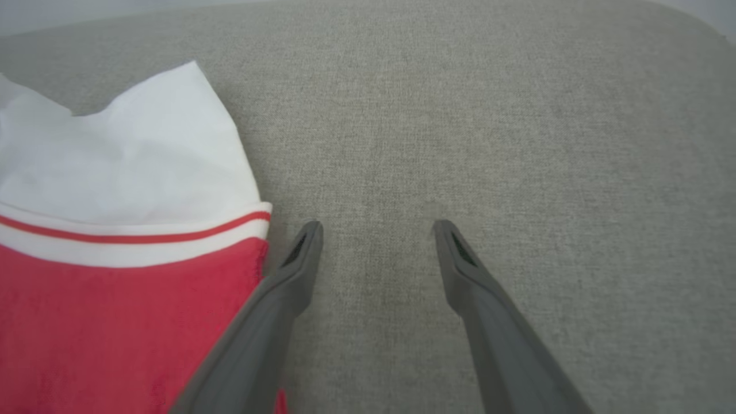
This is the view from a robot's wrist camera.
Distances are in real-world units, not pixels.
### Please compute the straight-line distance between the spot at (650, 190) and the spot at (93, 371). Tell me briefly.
Somewhere around 231 millimetres.

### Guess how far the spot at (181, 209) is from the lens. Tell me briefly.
111 millimetres, roughly.

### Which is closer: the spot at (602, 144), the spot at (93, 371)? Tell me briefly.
Going with the spot at (93, 371).

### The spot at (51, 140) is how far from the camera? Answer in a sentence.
It's roughly 121 millimetres from the lens.

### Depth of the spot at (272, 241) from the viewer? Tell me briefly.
About 117 millimetres from the camera.

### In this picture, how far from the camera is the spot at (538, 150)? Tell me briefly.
131 millimetres.

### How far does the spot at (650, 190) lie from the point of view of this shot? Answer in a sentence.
It's roughly 121 millimetres from the lens.

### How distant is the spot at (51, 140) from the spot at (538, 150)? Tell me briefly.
Best guess: 223 millimetres.

